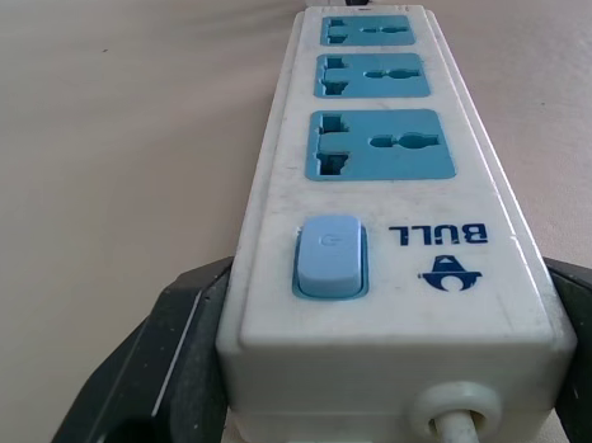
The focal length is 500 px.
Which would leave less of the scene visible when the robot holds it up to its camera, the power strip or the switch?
The power strip.
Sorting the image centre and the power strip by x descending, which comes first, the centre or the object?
The object.
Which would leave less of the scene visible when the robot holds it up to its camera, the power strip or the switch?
The power strip.
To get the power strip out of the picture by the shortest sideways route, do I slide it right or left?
Right.
